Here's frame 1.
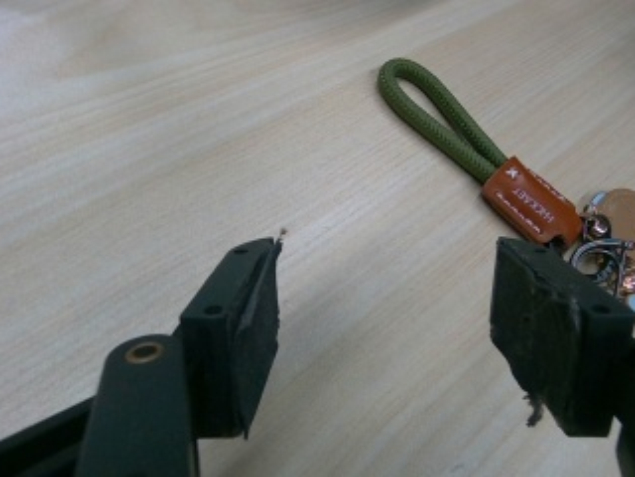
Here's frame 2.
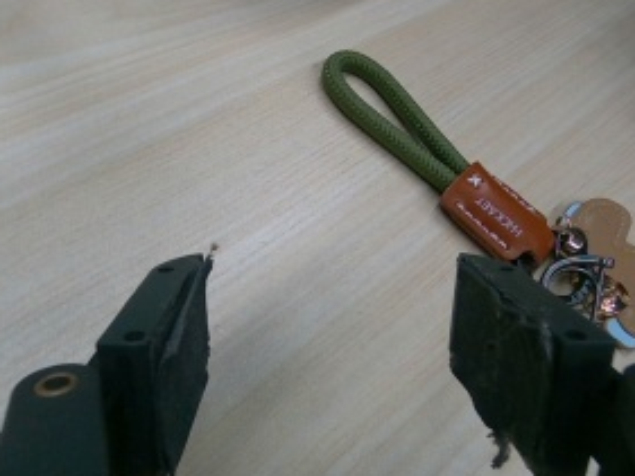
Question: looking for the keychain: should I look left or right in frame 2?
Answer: right

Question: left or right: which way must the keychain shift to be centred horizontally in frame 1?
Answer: left

